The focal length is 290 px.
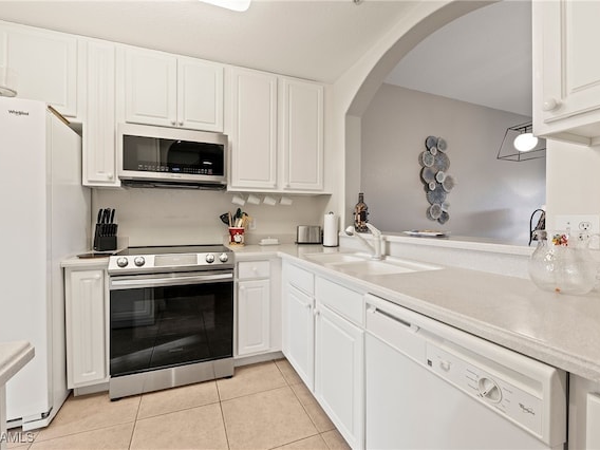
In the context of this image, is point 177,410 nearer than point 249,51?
Yes

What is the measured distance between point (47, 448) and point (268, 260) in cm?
154

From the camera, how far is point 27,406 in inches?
60.7

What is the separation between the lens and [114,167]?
2111 millimetres

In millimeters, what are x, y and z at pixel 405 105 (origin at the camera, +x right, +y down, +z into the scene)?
(1206, -1375, 3297)

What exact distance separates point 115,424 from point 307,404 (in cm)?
111

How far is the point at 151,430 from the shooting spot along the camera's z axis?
1.57 metres

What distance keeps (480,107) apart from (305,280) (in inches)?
143

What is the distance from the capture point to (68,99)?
199 cm

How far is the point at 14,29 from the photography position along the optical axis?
1885 mm

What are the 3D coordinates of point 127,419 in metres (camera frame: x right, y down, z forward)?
(-1.00, 1.12, 1.65)

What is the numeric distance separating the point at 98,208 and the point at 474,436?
107 inches

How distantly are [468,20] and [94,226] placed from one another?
3.32 meters

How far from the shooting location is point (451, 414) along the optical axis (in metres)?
0.80

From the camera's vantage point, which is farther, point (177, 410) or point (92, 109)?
point (92, 109)

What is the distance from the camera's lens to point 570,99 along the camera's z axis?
830 millimetres

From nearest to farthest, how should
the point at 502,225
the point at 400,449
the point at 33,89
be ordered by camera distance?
the point at 400,449
the point at 33,89
the point at 502,225

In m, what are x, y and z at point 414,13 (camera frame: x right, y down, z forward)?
(0.72, -1.32, 1.80)

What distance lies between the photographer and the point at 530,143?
2.98 m

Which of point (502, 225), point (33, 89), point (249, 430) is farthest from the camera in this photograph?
point (502, 225)

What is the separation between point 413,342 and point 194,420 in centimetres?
141

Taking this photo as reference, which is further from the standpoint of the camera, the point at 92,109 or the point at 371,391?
the point at 92,109

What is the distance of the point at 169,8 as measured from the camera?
1.79 m
